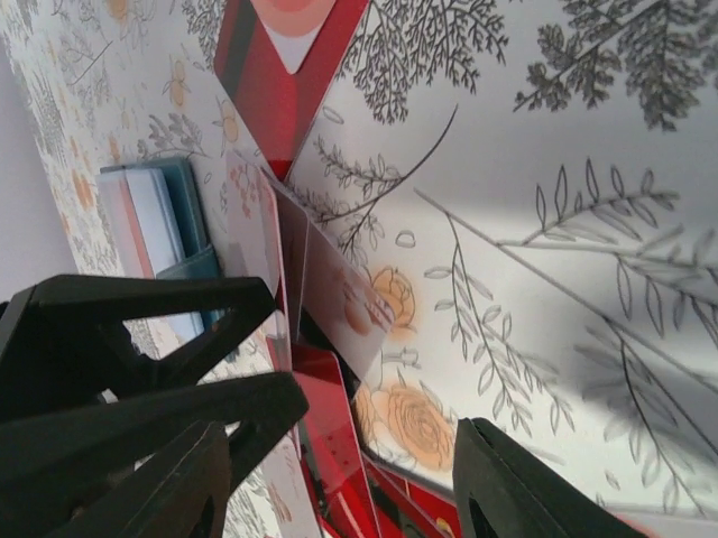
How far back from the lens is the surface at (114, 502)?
6 cm
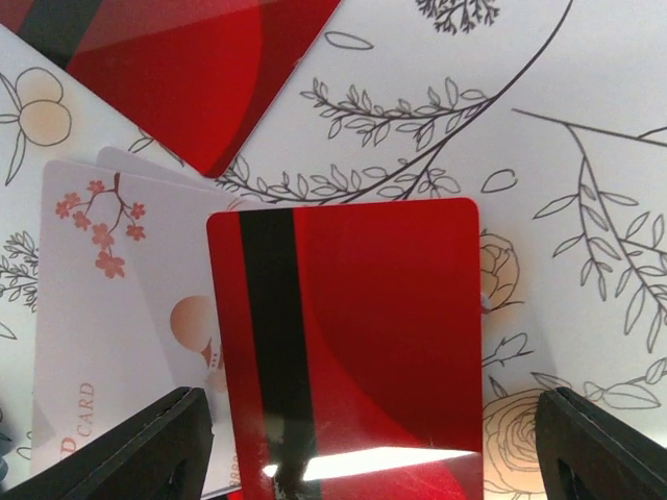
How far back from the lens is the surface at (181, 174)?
9 cm
